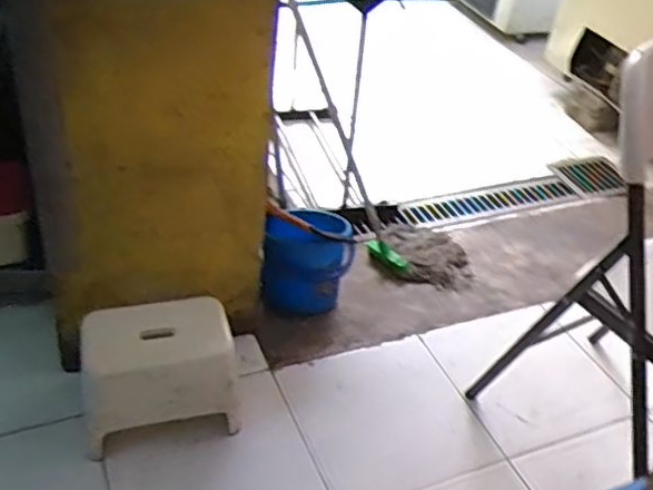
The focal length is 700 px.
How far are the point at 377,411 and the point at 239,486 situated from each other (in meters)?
0.36

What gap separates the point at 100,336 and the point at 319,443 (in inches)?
20.51

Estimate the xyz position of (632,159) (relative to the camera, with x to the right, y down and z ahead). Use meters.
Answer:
(0.496, -0.138, 1.127)

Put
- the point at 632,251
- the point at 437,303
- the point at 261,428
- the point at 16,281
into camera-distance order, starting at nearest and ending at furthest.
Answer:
the point at 632,251, the point at 261,428, the point at 16,281, the point at 437,303

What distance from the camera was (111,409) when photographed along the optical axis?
1409mm

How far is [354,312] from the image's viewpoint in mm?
2119

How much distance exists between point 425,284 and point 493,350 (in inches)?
13.05

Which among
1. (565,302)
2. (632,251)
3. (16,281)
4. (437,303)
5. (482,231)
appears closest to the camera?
(632,251)

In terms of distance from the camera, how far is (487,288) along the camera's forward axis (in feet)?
6.86

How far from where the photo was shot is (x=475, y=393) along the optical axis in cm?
167.6

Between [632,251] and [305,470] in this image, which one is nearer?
[632,251]

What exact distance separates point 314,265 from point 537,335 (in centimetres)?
63.5

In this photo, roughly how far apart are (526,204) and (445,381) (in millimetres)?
1249

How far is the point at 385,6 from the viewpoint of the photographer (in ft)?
6.93

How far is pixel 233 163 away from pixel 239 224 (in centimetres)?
18.8

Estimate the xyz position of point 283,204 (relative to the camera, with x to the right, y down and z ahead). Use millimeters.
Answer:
(-139, -130, 2233)

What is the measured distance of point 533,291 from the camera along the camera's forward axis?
6.792ft

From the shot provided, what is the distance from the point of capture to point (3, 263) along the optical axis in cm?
171.1

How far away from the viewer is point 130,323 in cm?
146.4

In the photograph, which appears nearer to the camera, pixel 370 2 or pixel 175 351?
pixel 175 351

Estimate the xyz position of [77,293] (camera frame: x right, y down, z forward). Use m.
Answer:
(-0.594, 0.115, 1.660)

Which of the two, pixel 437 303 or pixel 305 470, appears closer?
pixel 305 470

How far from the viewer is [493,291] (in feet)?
6.78
